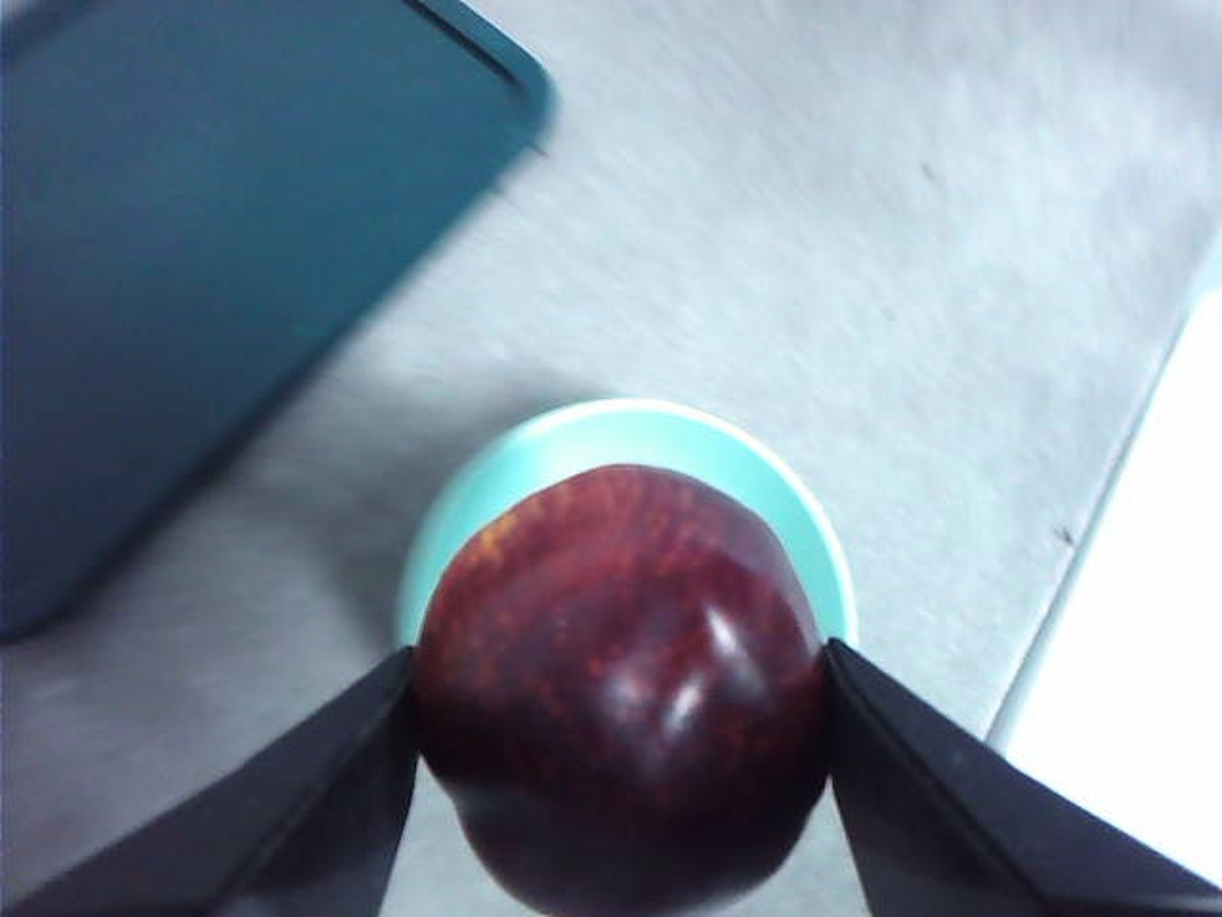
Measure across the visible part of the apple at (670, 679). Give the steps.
True size ≈ 5.3 cm
Opposite edges: (439, 781), (811, 618)
Size in the image = √((811 - 439)² + (781 - 618)²) = 406 px
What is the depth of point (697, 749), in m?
0.100
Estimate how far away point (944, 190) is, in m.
0.367
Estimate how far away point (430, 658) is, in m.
0.112
